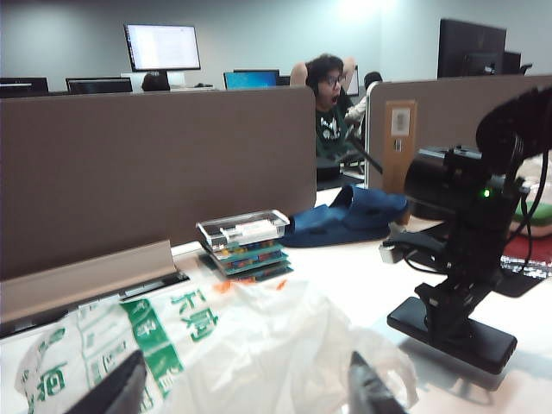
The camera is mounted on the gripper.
range the bag seen at column 258, row 346 to the spot at column 372, row 31 - 555.6 centimeters.
range the spot at column 170, row 210 to the spot at column 168, row 373 - 57.5 centimeters.
range the spot at column 215, row 258 to the spot at column 447, row 117 - 84.7 centimeters.
range the spot at column 453, row 78 to the spot at column 107, row 370 - 120.5 centimeters.
the bag seen at column 258, row 346 depth value - 28.3 centimeters.
viewer distance to the spot at column 170, row 210 - 82.7 centimeters.
the spot at column 372, row 31 camera range - 514.8 centimeters.
the spot at column 168, row 373 vs the spot at column 453, row 78 nearer - The spot at column 168, row 373.
